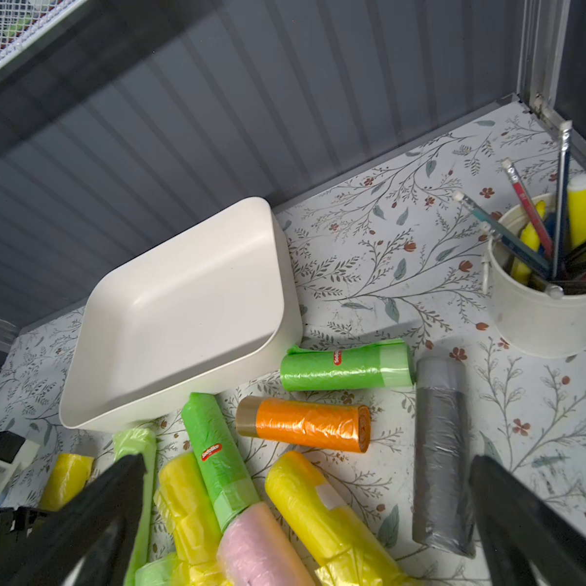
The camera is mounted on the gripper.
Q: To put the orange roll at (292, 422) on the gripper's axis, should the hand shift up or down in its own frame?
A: down
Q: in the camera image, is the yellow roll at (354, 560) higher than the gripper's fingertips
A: no
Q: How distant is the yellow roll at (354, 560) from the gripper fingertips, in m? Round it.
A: 0.23
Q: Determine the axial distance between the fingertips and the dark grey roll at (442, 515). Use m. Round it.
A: 0.10
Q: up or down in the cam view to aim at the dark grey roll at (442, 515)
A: down
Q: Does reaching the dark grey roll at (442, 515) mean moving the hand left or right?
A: right
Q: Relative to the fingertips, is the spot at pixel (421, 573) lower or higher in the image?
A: lower
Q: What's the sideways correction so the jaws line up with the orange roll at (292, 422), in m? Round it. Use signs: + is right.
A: -0.02
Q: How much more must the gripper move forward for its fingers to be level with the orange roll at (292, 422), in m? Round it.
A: 0.19
